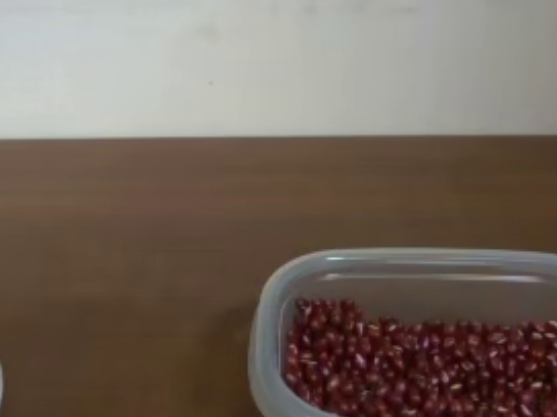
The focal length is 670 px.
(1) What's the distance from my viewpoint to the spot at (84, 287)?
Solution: It's about 41.8 centimeters away.
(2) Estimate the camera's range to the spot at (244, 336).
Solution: Estimated at 37.8 centimeters.
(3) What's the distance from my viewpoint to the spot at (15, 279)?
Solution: Depth: 42.6 centimeters.
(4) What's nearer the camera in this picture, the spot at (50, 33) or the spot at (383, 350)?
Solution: The spot at (383, 350), I think.
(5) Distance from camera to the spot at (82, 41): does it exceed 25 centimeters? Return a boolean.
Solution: true
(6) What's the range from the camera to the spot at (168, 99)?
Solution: Its depth is about 61.5 centimeters.
